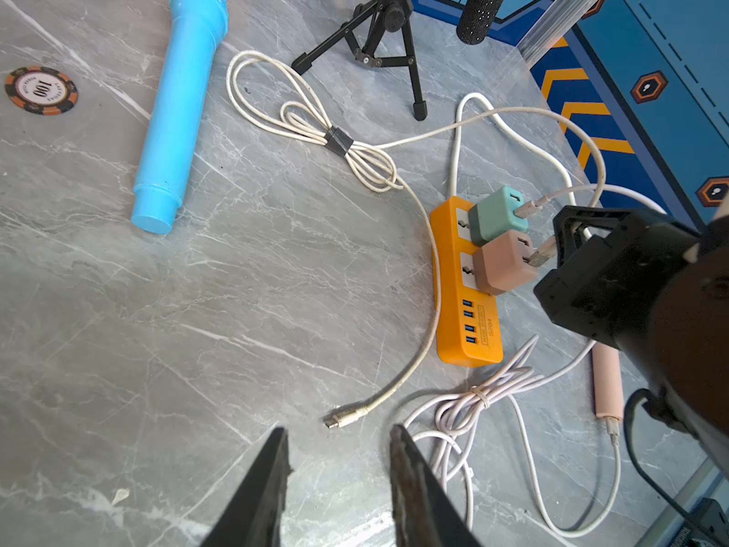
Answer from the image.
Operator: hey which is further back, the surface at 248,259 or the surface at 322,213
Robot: surface at 322,213
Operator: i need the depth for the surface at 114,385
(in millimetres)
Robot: 173
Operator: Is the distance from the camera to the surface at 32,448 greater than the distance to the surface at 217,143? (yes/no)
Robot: No.
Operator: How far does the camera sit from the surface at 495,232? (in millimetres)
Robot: 299
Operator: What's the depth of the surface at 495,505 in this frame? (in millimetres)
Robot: 270
